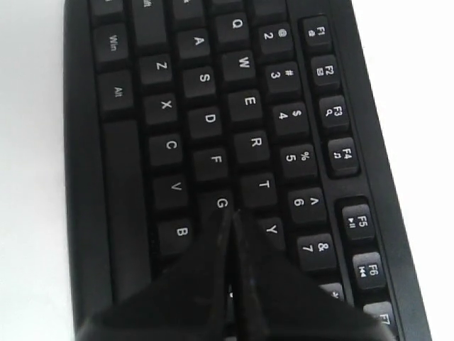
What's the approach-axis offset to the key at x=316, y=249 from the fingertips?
1.9 cm

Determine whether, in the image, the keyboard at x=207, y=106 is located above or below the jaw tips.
above

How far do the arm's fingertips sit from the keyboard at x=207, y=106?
6.8 cm

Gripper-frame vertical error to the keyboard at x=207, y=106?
4.0 cm up

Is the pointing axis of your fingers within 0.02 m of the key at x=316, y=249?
nope

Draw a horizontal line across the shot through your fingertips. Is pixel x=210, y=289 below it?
yep

